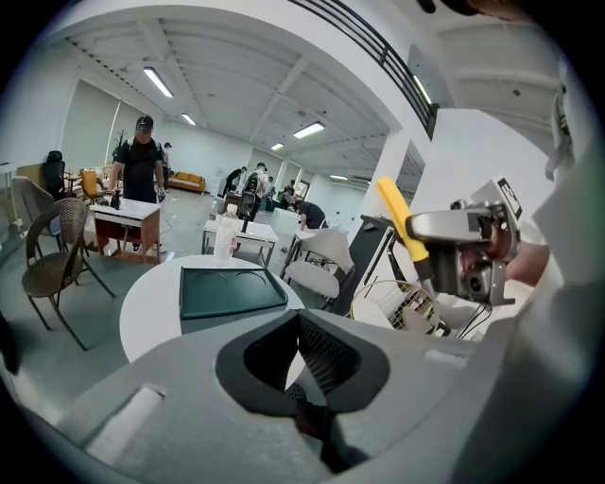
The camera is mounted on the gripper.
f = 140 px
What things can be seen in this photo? There are several people, chairs, tables, a clear bottle, a dark green tray-like object, a wire basket, a yellow-handled object and ceiling lights.
How far does the point seen at column 397, row 216 lie from the point of view of this shot? (Unit: mm) Just the number. 123
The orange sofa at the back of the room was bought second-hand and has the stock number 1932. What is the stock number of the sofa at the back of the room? Stock number 1932
Quick one: depth of the tray seen at column 232, row 290? (Unit: mm) Just the number. 310
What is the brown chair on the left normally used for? It is normally used for sitting on.
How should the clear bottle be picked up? Grip it gently around its sides and keep it upright so it doesn't get crushed or spill.
Using depth, how far is the point seen at column 397, row 216 from the spot at column 382, row 210? (Unit: mm) Just the number. 1914
